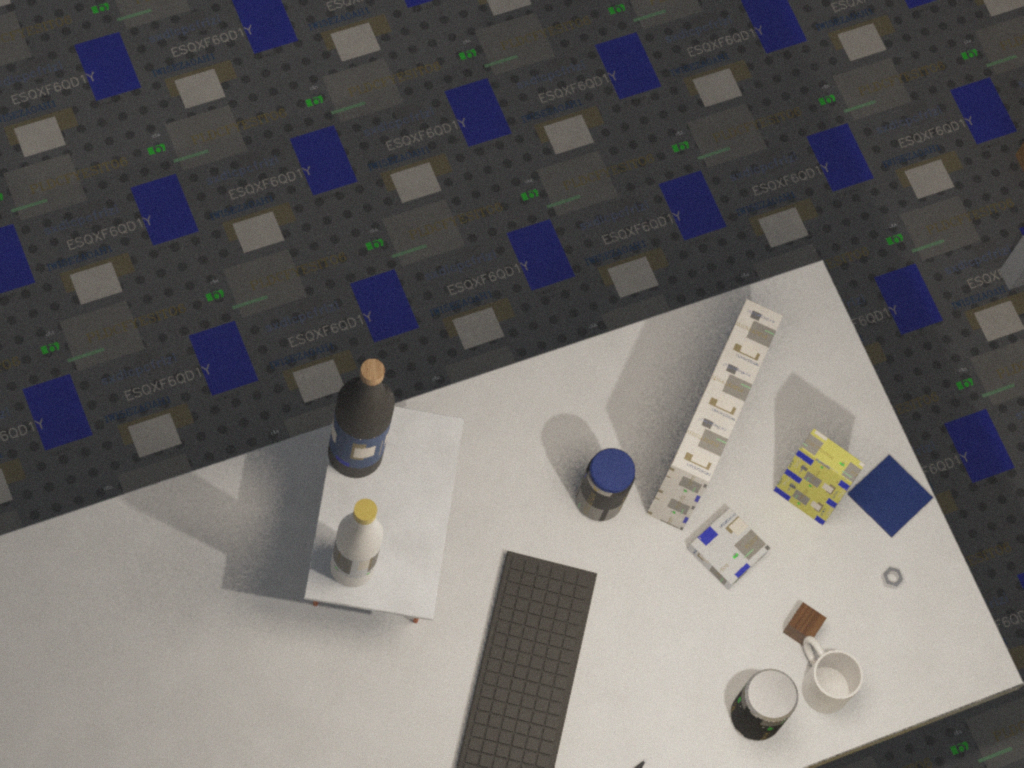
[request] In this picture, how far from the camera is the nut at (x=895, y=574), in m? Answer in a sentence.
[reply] The camera is 4.06 m from the nut at (x=895, y=574).
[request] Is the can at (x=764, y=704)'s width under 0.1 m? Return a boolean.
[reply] true
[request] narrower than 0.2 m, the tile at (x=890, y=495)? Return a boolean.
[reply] true
